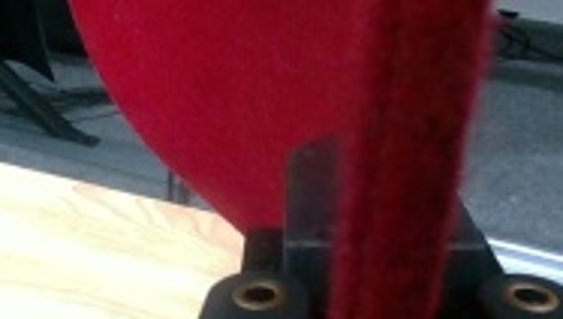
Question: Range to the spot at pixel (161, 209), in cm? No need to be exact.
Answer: 52 cm

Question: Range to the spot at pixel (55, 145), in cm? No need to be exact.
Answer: 157 cm

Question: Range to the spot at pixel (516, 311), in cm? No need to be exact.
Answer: 7 cm

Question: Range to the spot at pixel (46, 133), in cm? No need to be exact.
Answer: 160 cm

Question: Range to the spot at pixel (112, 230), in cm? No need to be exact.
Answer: 50 cm

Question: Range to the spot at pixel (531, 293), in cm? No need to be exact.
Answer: 8 cm

